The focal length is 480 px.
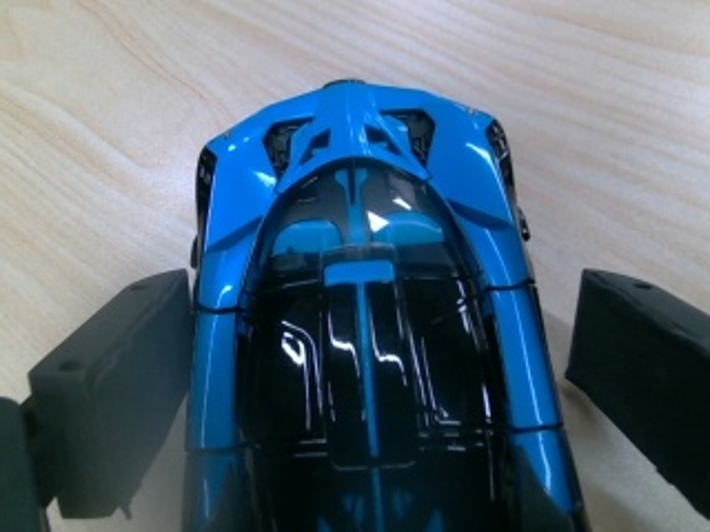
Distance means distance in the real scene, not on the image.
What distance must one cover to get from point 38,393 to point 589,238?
11.4cm

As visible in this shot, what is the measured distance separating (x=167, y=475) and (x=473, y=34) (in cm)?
14.4

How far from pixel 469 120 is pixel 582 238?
2.00 inches

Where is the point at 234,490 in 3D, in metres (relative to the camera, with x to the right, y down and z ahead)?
(-0.017, 0.032, 0.067)

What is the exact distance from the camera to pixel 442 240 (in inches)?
3.06

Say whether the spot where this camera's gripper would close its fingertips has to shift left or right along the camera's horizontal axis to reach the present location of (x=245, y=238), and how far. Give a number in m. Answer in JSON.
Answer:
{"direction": "left", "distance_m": 0.023}

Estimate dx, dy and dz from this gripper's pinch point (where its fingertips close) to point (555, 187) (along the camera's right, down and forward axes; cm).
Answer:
(4.6, -2.6, 1.1)

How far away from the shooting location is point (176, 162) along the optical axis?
134 millimetres

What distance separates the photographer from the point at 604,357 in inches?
3.21

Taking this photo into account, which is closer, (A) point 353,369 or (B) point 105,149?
(A) point 353,369

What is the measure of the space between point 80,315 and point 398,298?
0.086 metres

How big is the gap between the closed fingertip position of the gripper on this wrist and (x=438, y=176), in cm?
3.9

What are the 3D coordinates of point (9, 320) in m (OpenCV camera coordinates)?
(-0.086, 0.014, 0.117)

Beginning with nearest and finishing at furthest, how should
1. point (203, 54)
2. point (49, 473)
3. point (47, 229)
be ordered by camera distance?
point (49, 473) < point (47, 229) < point (203, 54)

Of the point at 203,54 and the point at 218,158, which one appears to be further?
the point at 203,54

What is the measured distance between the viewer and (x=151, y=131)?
139mm

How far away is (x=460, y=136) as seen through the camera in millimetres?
84

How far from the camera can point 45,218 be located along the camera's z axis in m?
0.129

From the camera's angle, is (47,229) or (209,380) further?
(47,229)

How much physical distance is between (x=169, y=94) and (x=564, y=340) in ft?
0.421

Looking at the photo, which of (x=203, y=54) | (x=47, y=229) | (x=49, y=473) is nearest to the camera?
(x=49, y=473)

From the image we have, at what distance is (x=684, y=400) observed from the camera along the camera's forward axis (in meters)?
0.066

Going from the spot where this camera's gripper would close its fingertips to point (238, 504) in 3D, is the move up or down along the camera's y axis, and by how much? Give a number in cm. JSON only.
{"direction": "down", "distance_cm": 2.7}

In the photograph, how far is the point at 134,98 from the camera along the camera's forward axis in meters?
0.145

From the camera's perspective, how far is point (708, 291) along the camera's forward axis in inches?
4.33

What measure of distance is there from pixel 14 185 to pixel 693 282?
0.178 meters

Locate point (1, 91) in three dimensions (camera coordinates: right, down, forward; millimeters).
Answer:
(-113, -56, 149)
